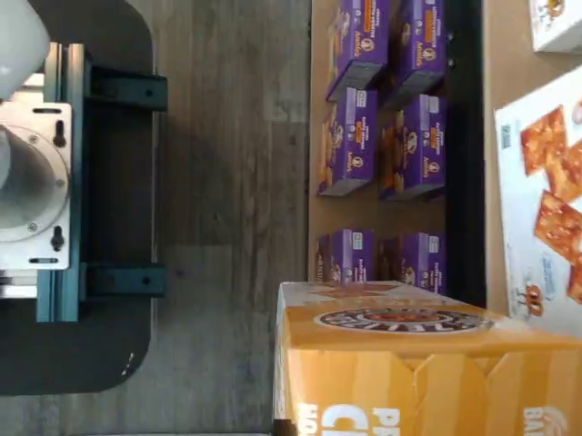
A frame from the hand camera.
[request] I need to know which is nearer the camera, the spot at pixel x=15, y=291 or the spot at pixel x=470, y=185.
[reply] spot at pixel x=470, y=185
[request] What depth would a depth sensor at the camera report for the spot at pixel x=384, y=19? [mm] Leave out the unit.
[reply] 839
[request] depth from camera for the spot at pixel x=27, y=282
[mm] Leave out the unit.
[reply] 657
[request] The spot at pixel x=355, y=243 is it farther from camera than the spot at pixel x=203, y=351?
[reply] no
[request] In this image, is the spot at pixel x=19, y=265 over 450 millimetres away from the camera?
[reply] yes
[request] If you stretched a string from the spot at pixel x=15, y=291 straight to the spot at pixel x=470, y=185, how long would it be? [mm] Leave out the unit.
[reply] 539
